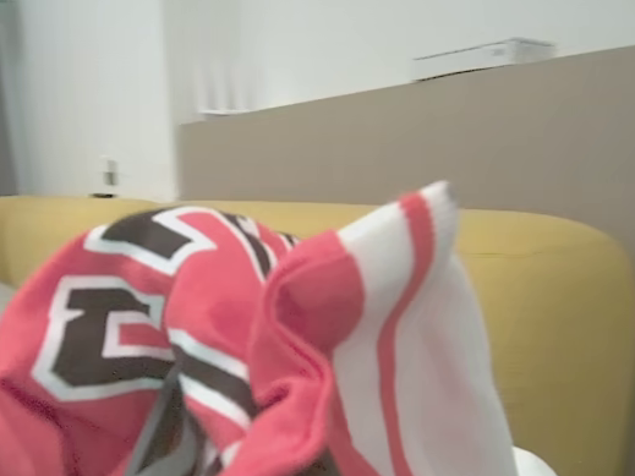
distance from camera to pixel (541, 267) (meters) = 0.7
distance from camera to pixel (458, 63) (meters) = 1.1
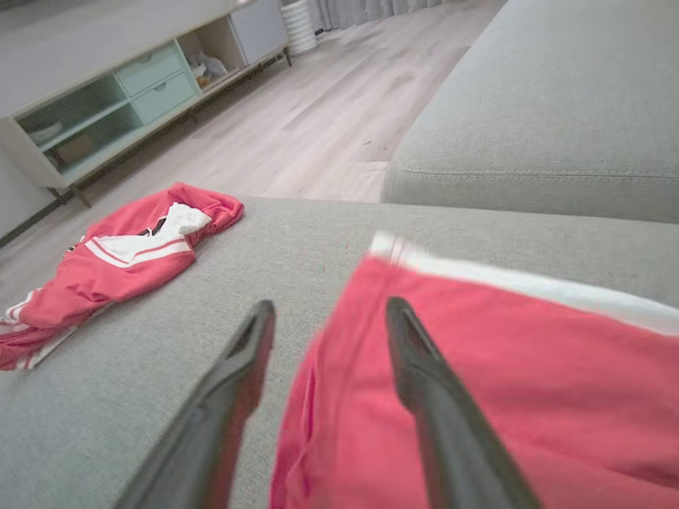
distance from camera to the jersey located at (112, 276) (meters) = 0.3
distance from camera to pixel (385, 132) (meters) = 1.5
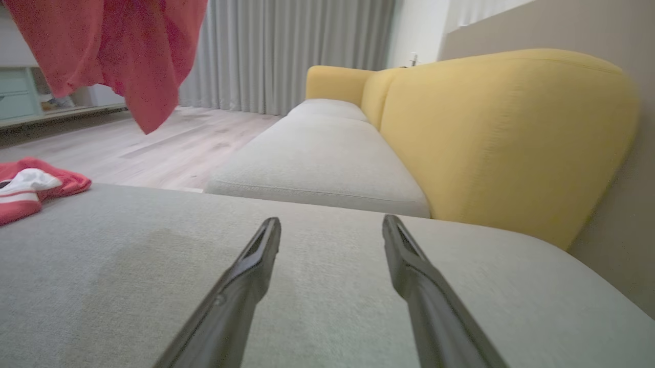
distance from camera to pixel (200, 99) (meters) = 3.6
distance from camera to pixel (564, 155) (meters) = 0.5
